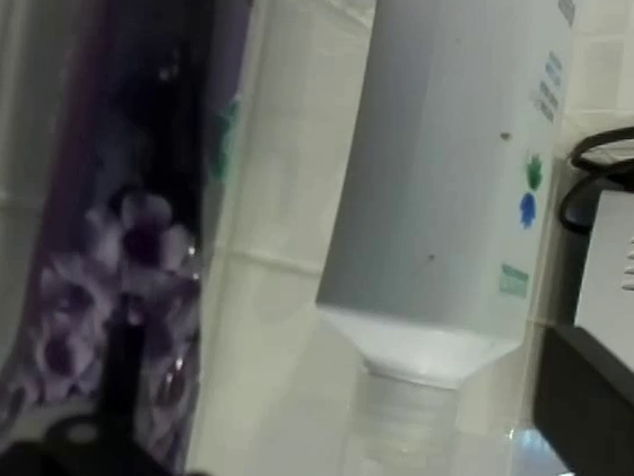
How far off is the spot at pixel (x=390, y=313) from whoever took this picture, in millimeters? 228 mm
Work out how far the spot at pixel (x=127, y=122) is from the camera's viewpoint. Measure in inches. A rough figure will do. 6 in
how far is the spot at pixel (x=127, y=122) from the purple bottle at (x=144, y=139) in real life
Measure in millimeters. 5 mm
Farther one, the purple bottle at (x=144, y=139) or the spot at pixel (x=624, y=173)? The spot at pixel (x=624, y=173)
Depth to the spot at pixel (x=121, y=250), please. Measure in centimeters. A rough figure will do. 16 cm
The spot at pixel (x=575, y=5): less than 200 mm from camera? No
